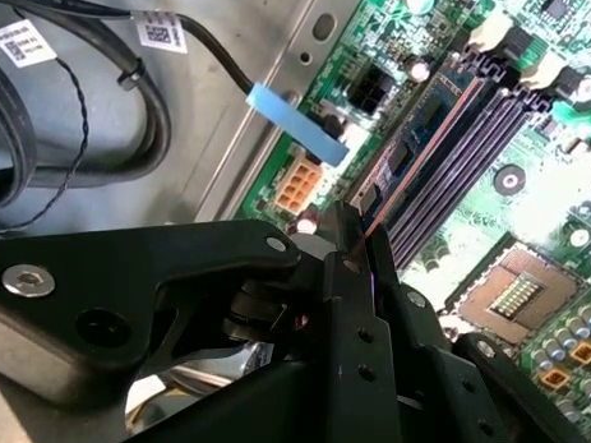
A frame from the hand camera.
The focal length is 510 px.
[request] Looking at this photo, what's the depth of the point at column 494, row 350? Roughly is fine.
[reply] The depth is 0.11 metres.
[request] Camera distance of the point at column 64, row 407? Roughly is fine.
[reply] It's 0.07 metres away.
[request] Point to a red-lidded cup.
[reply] I'd need a view that shows the red-lidded cup, and this one doesn't.
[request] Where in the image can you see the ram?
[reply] column 419, row 137
